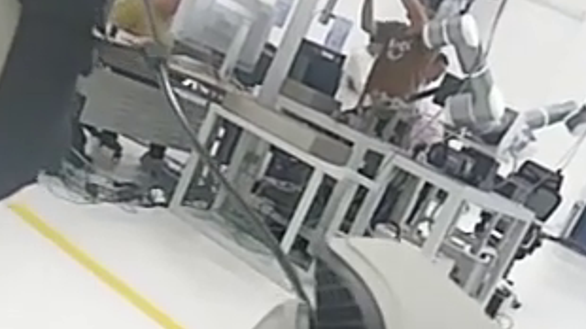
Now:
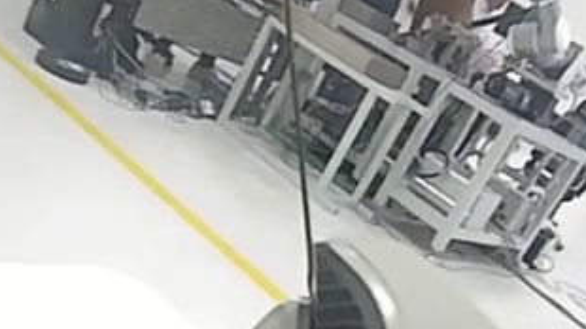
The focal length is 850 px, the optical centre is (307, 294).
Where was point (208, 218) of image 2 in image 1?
[165, 306]
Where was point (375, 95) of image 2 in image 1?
[322, 172]
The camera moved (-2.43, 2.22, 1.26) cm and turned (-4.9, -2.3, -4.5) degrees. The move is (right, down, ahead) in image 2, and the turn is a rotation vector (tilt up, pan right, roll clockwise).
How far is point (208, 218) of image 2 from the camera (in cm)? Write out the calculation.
Match in image 1: (165, 306)
Lens distortion: small
With the camera's turn undone = (165, 306) rotated by (4.9, 2.3, 4.5) degrees = (202, 224)
Disparity in x = 202 - 208 = -6 px, too small to triangulate
Depth by eye ≈ 317.2 cm
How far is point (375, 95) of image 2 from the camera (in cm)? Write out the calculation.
Match in image 1: (322, 172)
Lens distortion: small
With the camera's turn undone = (322, 172) rotated by (4.9, 2.3, 4.5) degrees = (369, 99)
Disparity in x = 369 - 375 = -6 px, too small to triangulate
Depth by eye ≈ 412.2 cm
